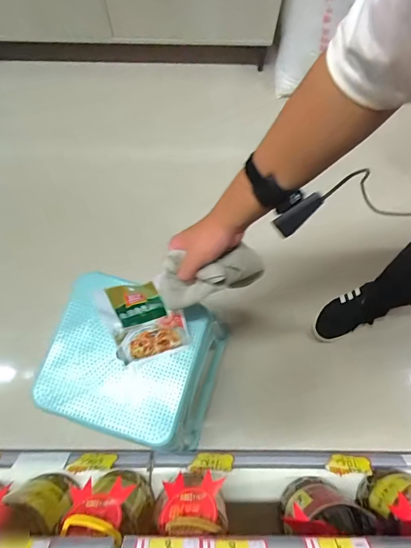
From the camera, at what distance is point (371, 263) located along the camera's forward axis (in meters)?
1.23

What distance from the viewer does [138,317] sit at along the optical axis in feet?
2.15

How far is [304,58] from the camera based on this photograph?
137.9 cm

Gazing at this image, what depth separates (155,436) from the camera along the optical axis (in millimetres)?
676

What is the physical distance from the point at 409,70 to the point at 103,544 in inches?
25.54

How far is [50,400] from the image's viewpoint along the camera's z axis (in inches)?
26.23

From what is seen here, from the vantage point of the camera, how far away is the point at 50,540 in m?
0.51

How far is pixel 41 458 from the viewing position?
3.055 feet

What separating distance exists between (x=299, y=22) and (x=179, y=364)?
1207 millimetres

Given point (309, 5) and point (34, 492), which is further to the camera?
point (309, 5)

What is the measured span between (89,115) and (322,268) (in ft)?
3.92

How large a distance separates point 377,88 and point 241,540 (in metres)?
0.58

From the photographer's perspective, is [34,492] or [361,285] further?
[361,285]

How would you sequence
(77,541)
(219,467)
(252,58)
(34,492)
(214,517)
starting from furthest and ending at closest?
(252,58) > (219,467) > (34,492) > (214,517) > (77,541)

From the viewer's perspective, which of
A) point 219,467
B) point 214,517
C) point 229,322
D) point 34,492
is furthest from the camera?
point 229,322

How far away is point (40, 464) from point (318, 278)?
94.6 cm

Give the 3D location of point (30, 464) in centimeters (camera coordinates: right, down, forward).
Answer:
(-42.0, 45.8, 90.7)

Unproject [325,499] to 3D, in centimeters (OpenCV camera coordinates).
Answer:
(23.3, 43.8, 73.4)

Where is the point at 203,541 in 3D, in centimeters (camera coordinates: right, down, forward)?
(-0.3, 37.1, 52.3)

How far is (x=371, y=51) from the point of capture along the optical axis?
327 millimetres

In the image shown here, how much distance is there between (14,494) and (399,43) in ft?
2.96

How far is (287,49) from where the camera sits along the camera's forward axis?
1.33 m

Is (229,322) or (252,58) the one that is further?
(252,58)
